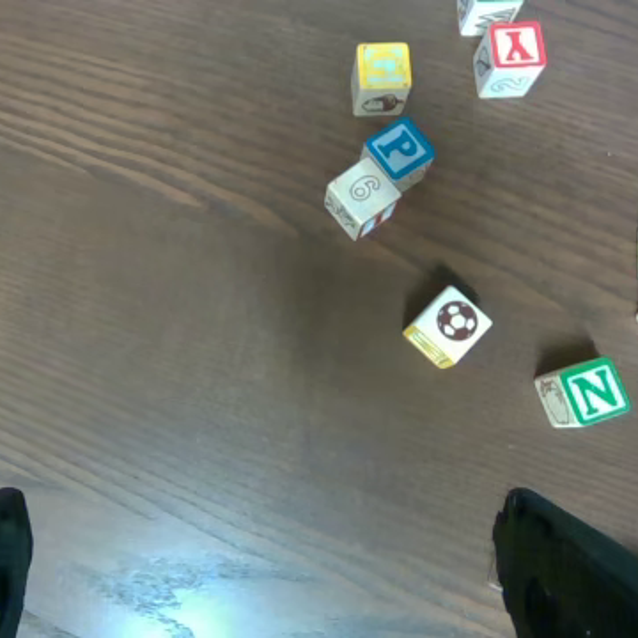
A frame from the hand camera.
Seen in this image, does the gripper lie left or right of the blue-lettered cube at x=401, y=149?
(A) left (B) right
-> A
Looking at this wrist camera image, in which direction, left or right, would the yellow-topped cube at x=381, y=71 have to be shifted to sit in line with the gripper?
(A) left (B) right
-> A
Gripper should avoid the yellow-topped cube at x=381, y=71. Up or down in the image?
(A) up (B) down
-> B
